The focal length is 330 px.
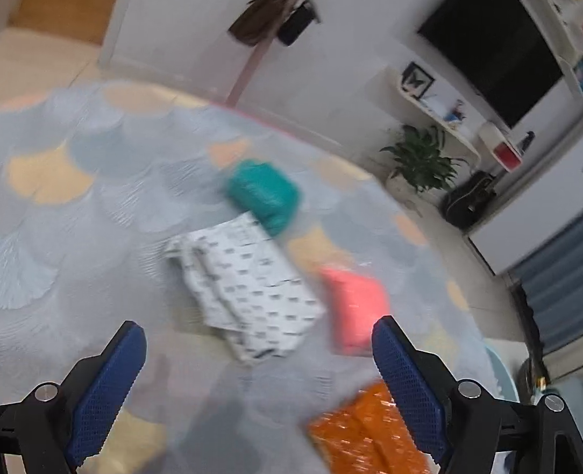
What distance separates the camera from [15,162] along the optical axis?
14.6 centimetres

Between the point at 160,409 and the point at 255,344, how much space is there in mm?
65

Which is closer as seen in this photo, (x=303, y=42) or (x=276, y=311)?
(x=276, y=311)

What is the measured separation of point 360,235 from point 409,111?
70.79 inches

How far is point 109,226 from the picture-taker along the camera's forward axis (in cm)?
16.5

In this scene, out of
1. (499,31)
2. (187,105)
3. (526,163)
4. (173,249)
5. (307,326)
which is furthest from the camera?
(526,163)

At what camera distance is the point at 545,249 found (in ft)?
7.350

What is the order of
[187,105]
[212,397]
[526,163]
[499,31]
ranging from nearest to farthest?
[212,397]
[187,105]
[499,31]
[526,163]

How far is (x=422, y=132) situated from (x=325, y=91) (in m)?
0.709

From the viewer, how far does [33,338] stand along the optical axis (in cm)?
11.2

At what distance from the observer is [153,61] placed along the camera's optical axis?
4.527 ft

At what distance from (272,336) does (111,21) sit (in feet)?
5.508

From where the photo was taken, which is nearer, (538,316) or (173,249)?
(173,249)

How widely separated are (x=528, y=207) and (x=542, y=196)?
155mm

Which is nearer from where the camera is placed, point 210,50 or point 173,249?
point 173,249

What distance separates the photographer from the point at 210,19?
1258mm

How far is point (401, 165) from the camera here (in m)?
2.090

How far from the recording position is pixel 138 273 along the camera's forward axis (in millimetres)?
162

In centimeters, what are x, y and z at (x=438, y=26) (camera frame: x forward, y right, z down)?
(130.0, 76.2, -104.4)

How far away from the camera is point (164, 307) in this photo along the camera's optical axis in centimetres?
16.0

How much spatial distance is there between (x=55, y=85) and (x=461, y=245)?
2.837 meters

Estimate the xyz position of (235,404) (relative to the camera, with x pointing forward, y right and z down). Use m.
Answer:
(0.152, -0.027, 0.086)

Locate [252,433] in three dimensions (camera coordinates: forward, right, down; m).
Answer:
(0.147, -0.018, 0.100)
